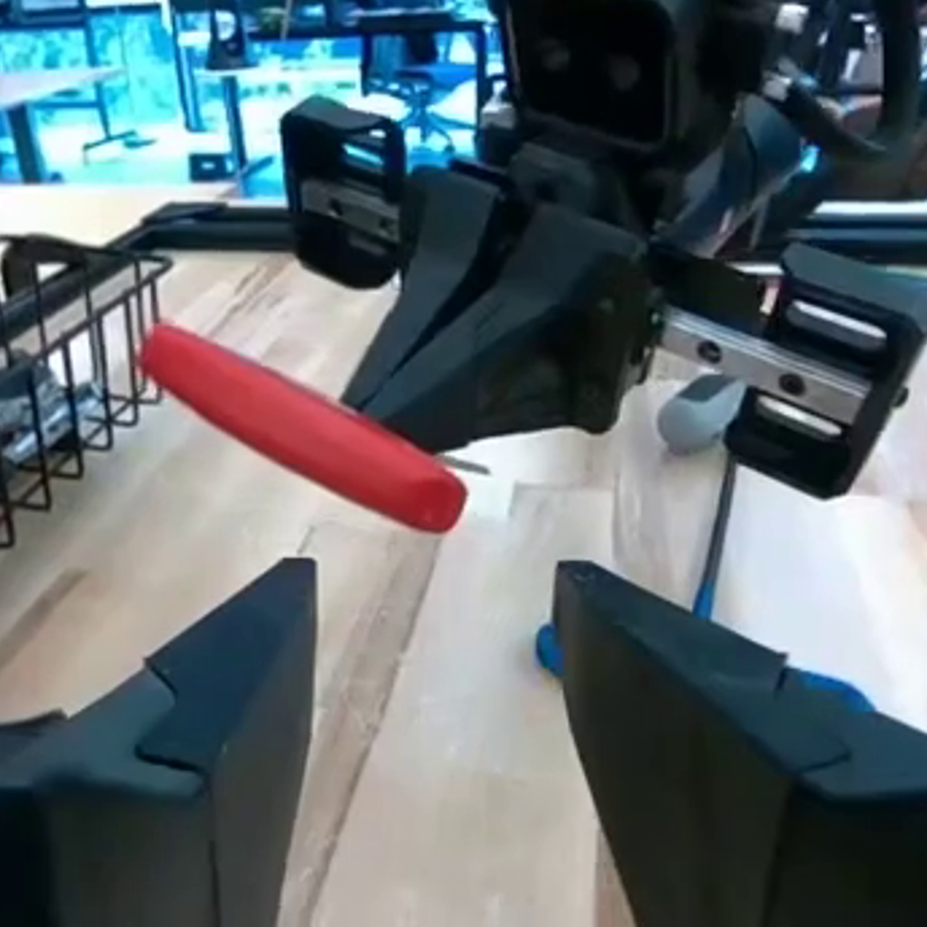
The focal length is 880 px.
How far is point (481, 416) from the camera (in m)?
0.210
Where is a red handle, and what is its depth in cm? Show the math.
Position in the image: (303, 427)
Endpoints: (281, 467), (320, 393)
Apparent size = √((320 − 281)² + (467 − 393)²) = 84 px
Physical size ≈ 1.5 cm
Distance = focal length × physical size ÷ apparent size = 880 × 1.5 ÷ 84 = 15.7 cm
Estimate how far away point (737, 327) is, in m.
0.209
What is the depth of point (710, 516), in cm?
37.2
